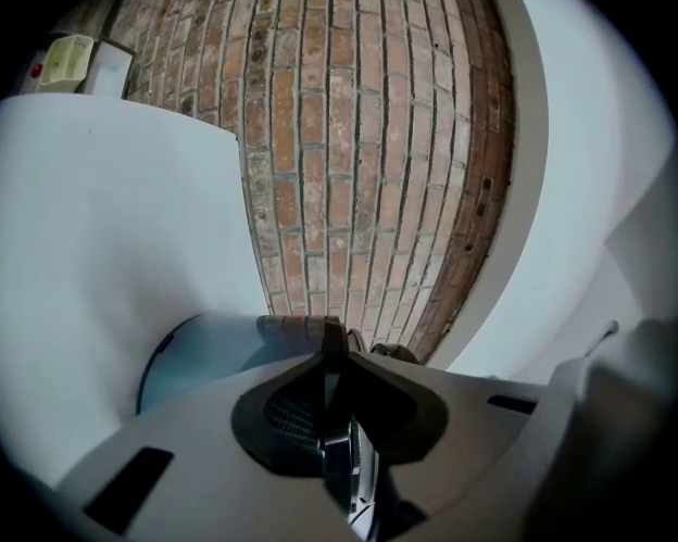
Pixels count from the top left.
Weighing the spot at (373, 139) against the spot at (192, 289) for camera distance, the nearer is the spot at (192, 289).
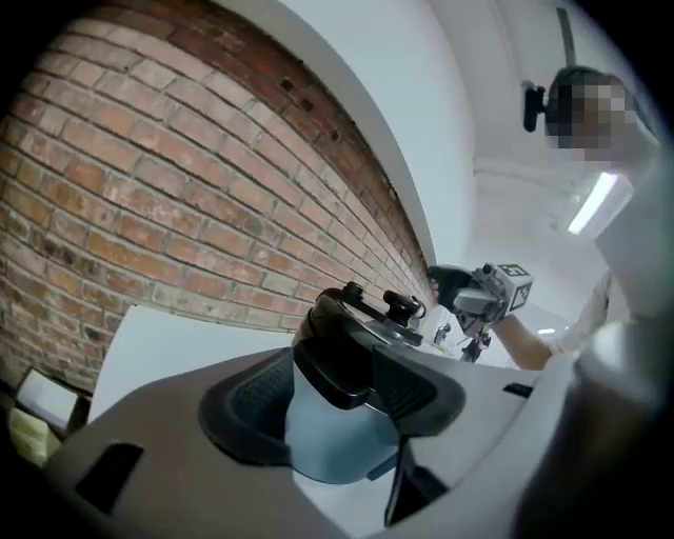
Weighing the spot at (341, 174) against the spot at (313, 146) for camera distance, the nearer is the spot at (313, 146).
